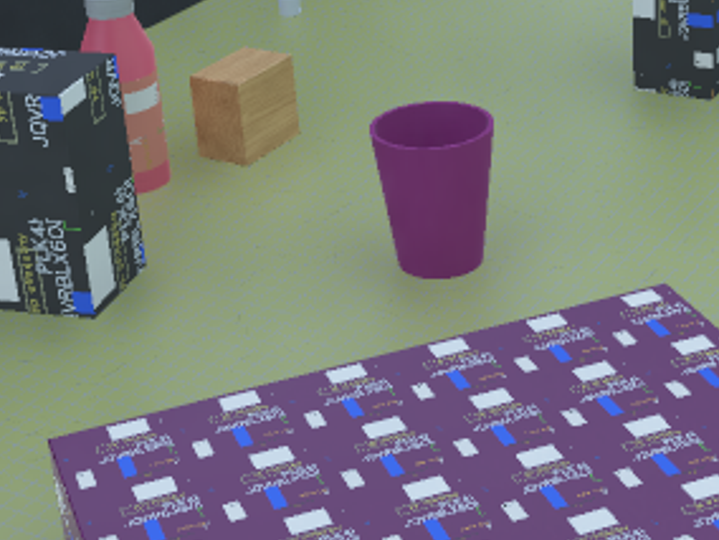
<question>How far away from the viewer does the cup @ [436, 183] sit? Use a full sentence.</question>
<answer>The distance from the camera to the cup @ [436, 183] is 0.958 metres.</answer>
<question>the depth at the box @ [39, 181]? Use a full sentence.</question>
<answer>The estimated depth of the box @ [39, 181] from the camera is 0.954 metres.</answer>
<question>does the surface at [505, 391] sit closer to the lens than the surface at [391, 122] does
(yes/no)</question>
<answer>yes</answer>
